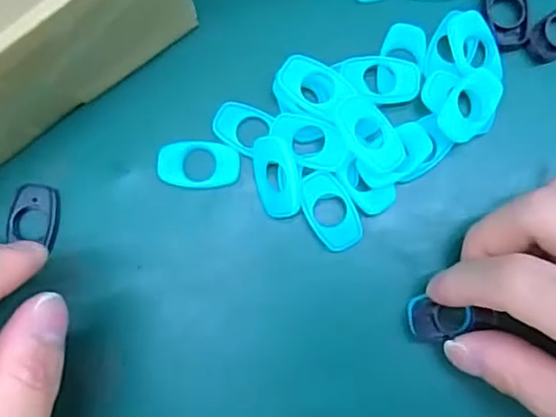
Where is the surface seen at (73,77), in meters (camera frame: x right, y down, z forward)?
(-0.075, -0.048, 0.223)

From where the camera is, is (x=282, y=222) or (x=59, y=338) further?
(x=282, y=222)

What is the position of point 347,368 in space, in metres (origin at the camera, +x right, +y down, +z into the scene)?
(0.028, 0.064, 0.243)

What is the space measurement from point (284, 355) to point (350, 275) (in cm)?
4.2

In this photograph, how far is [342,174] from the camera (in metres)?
0.239

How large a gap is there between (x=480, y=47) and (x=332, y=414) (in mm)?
163

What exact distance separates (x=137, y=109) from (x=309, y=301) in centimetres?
10.6

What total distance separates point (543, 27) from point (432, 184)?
0.081 metres

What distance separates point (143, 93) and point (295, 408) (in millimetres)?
143

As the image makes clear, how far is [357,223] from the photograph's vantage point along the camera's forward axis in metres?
0.240

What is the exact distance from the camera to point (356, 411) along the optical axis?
241 mm

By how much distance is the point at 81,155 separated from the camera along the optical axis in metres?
0.252

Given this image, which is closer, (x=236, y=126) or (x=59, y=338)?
(x=59, y=338)

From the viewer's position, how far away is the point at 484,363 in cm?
21.5

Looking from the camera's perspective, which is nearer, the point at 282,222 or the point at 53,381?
the point at 53,381

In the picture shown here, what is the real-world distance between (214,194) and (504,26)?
0.461ft

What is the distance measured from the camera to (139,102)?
0.253 meters

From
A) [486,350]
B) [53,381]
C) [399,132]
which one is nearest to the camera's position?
[53,381]

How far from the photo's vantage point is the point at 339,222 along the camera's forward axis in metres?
0.240

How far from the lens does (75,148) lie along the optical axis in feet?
0.828

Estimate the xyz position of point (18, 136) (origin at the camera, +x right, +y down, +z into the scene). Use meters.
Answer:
(-0.101, -0.028, 0.240)

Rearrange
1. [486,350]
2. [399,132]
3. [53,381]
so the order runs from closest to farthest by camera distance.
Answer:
[53,381], [486,350], [399,132]

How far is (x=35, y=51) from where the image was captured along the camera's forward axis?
7.62 inches
